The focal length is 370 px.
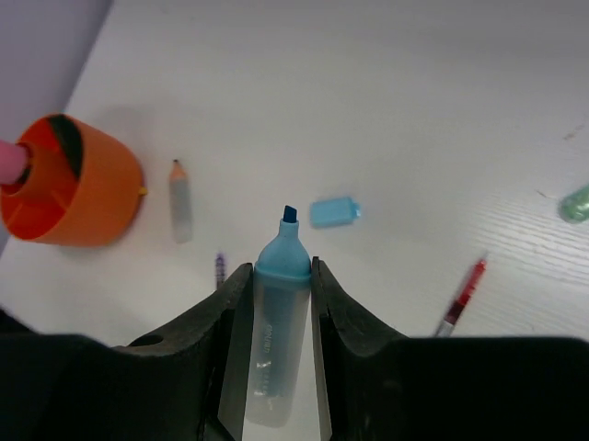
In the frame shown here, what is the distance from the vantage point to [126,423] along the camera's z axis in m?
0.043

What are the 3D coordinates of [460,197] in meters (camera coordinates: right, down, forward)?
(0.141, -0.022, 0.310)

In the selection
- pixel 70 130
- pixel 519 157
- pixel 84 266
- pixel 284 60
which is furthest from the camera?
pixel 84 266

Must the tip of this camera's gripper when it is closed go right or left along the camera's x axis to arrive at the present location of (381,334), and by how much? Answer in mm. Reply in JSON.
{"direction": "right", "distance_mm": 23}

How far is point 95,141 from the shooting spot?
39.1 cm

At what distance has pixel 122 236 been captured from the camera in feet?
1.507

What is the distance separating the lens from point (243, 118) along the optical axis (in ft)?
1.374

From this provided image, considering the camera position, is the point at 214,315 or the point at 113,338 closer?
the point at 214,315

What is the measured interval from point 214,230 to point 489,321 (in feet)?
0.917

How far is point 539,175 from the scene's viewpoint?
0.950 ft

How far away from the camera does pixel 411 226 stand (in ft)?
1.055

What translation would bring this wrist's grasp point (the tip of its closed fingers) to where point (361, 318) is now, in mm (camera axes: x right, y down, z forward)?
(21, 4, -62)

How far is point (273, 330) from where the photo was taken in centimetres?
14.5

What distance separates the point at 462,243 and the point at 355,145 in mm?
135

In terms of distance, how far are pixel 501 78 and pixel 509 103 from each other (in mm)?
25

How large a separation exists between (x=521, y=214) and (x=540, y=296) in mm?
65

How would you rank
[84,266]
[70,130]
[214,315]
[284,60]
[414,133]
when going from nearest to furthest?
[214,315]
[414,133]
[70,130]
[284,60]
[84,266]

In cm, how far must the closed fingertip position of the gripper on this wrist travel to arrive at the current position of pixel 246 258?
23.8

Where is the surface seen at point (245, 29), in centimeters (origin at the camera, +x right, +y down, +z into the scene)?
(-6.3, -23.8, 44.5)

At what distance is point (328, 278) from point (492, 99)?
28.3 centimetres

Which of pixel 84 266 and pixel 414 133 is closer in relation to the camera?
pixel 414 133

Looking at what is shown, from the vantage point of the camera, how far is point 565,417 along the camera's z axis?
29mm

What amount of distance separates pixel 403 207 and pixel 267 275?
0.221 meters

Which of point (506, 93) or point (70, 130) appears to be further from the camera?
point (70, 130)

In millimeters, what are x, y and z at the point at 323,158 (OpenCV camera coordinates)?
(28, -66, 369)

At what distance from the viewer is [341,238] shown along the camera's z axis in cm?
34.5

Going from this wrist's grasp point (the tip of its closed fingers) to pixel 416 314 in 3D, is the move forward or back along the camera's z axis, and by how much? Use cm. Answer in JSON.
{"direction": "forward", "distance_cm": 15.8}
